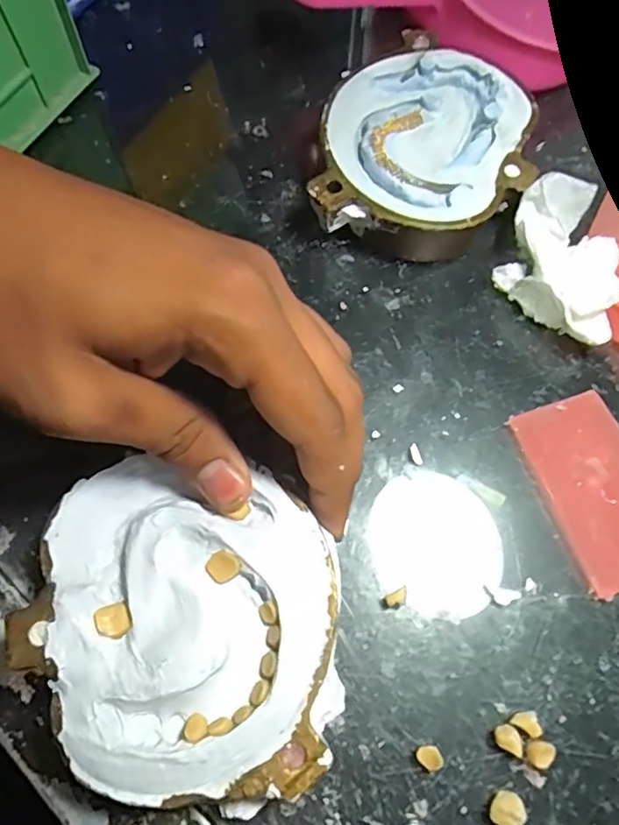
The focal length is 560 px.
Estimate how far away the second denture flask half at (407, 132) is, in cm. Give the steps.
Opposite edges: (421, 30), (421, 263)
Actual size ≈ 11.0 cm
Apparent size = 263 - 30 = 233 px
Distance from the camera = focal length * actual size / apparent size = 560 * 11.0 / 233 = 26.4 cm
